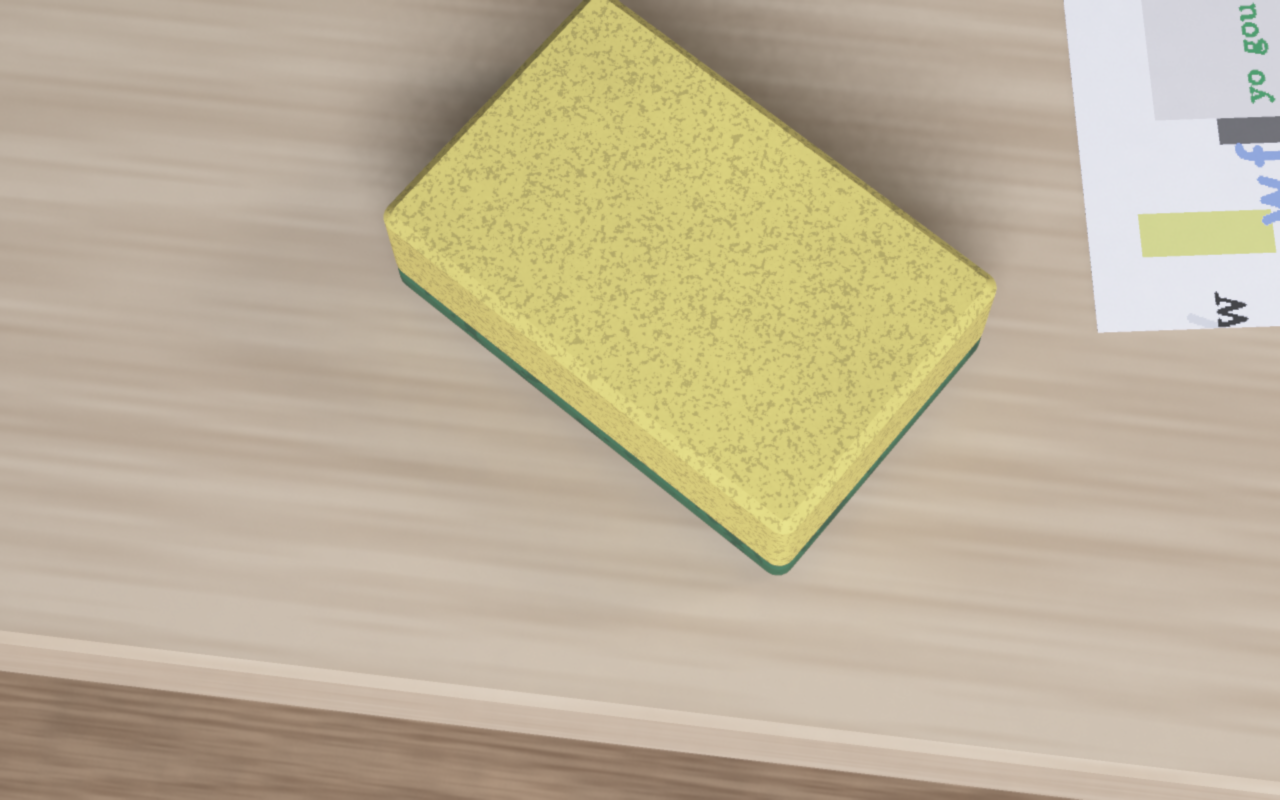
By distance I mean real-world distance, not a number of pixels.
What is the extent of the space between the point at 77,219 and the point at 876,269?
0.16 metres

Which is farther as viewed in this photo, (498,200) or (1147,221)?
(1147,221)

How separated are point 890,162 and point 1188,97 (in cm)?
6.2

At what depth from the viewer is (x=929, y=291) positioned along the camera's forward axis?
0.43 meters

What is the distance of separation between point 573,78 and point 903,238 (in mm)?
69

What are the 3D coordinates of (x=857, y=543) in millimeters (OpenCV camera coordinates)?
(41, 27, 450)

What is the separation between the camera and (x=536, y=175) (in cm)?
44.3

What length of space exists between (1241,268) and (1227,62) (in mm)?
45

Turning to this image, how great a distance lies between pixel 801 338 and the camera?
0.43m

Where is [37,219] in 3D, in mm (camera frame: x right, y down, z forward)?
(-120, -36, 475)

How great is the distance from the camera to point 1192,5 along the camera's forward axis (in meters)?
0.49

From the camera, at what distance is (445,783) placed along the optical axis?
1319 millimetres

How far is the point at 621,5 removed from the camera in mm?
456

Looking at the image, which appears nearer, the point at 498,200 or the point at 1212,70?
the point at 498,200

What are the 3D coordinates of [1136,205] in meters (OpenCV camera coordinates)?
(0.098, -0.038, 0.472)

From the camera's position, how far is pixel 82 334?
1.531ft

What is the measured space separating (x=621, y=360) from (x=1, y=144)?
5.58 inches

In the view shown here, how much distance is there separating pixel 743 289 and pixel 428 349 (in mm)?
68

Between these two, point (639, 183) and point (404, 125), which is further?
point (404, 125)

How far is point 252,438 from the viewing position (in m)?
0.46

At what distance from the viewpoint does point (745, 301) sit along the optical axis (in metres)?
0.43
